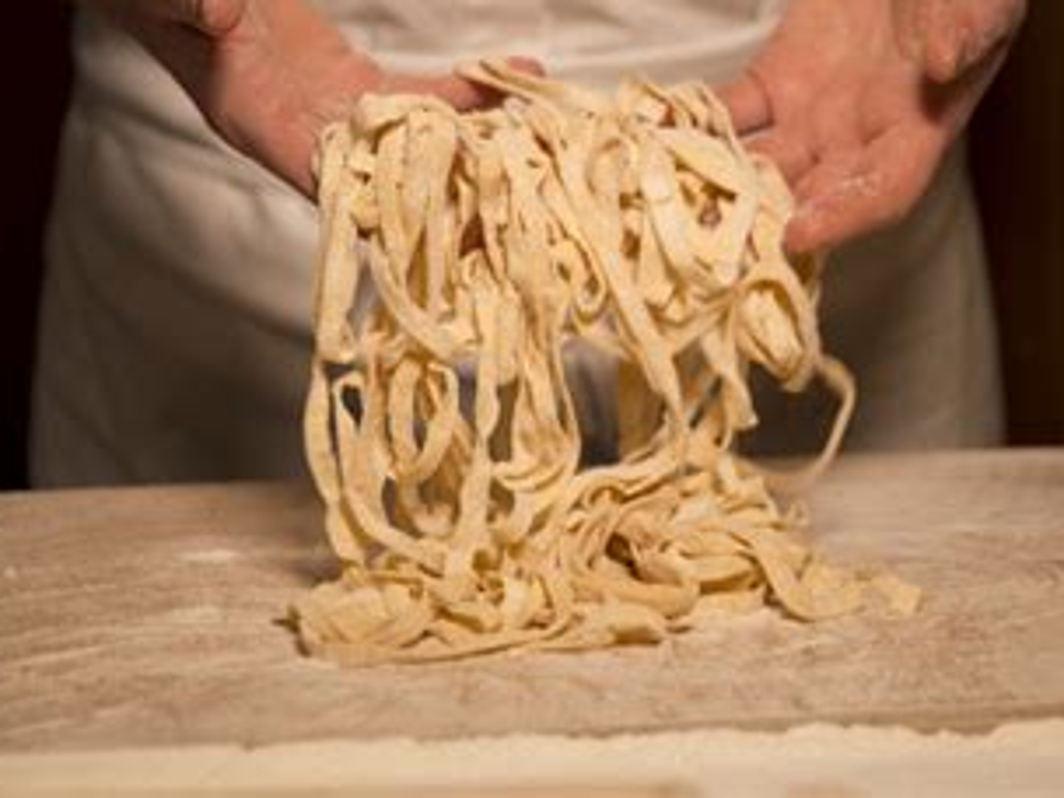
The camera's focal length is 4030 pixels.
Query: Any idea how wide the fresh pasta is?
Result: 0.24 meters
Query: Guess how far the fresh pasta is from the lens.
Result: 1.74 meters
